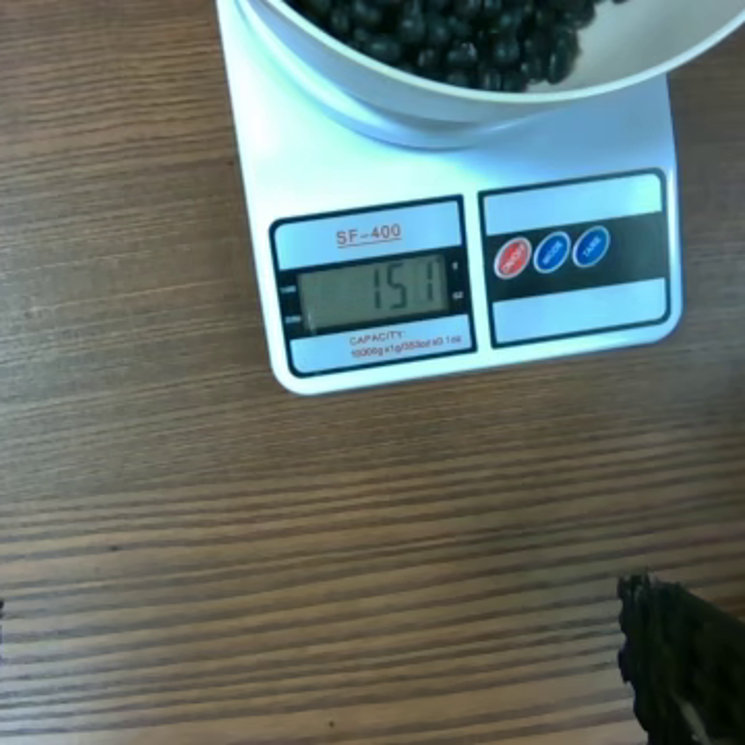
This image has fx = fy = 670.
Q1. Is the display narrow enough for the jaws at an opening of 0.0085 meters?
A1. No

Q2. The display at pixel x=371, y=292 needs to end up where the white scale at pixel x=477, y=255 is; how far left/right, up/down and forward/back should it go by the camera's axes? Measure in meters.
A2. 0.037 to the right, 0.013 up and 0.000 forward

